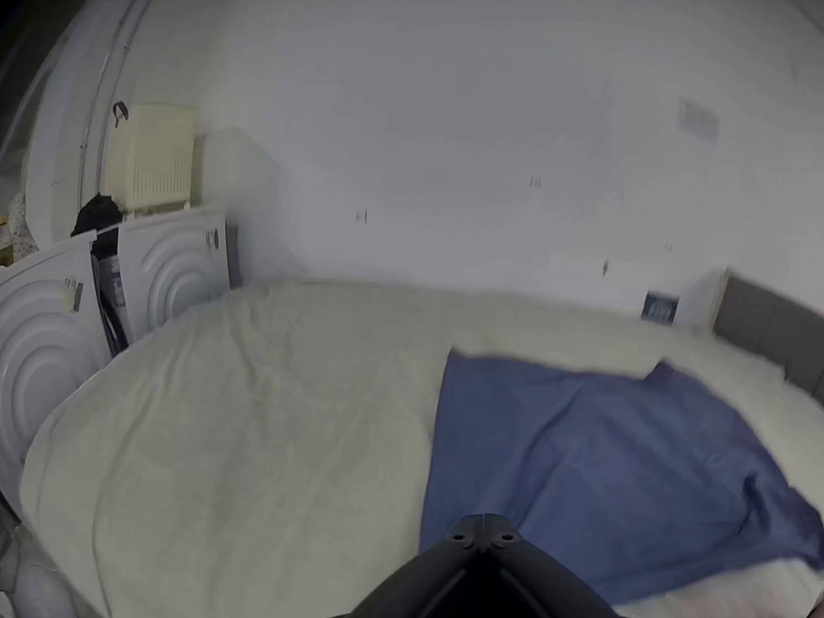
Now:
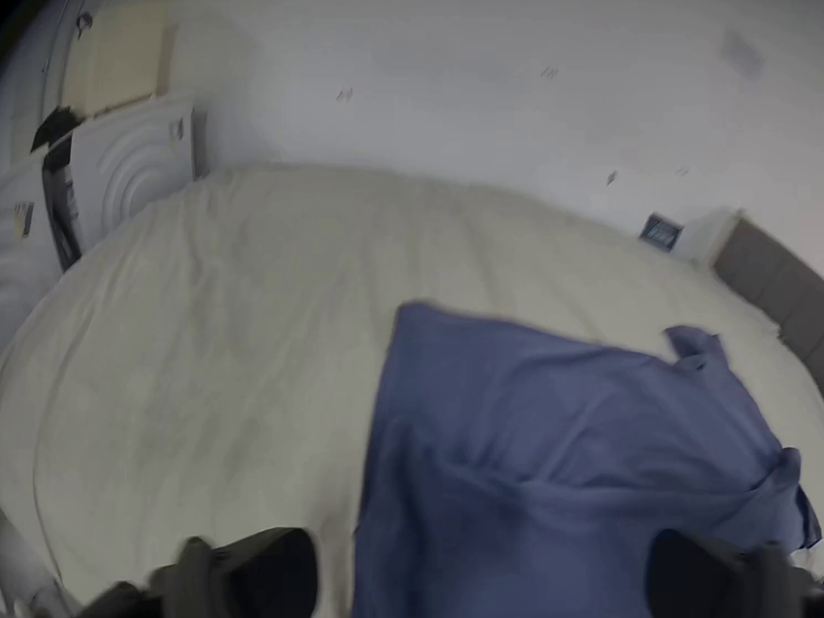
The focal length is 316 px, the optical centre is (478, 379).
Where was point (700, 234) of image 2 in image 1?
[696, 301]
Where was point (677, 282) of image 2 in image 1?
[678, 352]
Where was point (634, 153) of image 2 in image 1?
[621, 238]
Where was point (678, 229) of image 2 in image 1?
[674, 301]
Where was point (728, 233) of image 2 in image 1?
[721, 293]
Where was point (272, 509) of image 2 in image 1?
[338, 569]
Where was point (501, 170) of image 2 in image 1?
[506, 275]
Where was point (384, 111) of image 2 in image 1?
[398, 228]
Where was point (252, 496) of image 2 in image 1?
[320, 559]
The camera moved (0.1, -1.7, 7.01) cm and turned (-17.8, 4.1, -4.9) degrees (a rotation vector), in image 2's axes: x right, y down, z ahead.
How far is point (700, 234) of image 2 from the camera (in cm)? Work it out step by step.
In image 1: (696, 301)
Lens distortion: too large to triangulate
Depth by eye ≈ 106.0 cm
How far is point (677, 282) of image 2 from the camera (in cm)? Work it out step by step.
In image 1: (678, 352)
Lens distortion: too large to triangulate
Depth by eye ≈ 82.4 cm
